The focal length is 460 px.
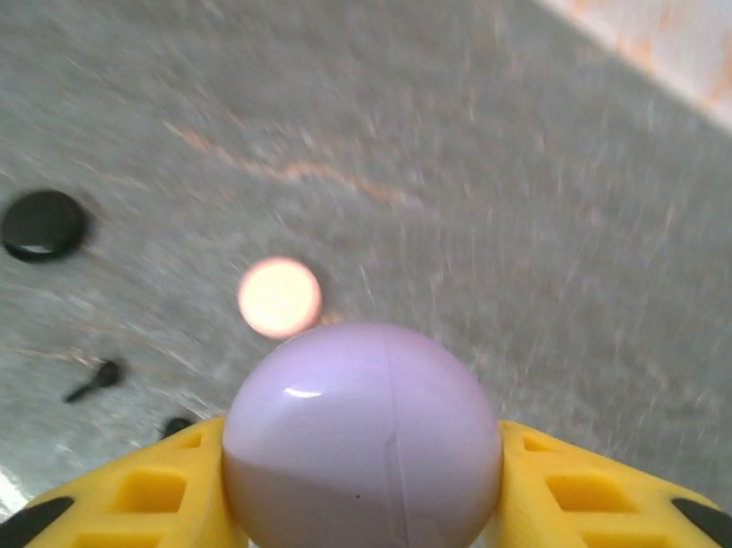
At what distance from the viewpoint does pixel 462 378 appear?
7.7cm

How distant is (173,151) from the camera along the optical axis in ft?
1.073

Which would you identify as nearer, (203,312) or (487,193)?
(203,312)

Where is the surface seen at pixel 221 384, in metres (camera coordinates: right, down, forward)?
(-0.087, 0.066, 0.278)

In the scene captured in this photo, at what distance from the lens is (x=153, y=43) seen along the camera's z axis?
14.08 inches

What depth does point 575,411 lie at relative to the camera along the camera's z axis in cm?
29.0

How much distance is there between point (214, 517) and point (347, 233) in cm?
26.2

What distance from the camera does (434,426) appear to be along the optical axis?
0.233ft

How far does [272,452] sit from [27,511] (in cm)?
3.2

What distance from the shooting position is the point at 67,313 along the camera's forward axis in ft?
0.932

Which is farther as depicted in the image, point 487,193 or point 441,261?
point 487,193

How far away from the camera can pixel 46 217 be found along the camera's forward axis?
284 millimetres

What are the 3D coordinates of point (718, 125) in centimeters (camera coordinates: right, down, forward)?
(29.3, -12.4, 37.9)

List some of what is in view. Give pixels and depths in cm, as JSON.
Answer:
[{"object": "lilac case", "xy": [362, 431], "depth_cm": 7.1}]

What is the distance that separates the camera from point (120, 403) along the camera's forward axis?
270 mm

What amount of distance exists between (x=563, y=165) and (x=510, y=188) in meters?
0.050

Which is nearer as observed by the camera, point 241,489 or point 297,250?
point 241,489

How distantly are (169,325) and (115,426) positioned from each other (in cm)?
6.4
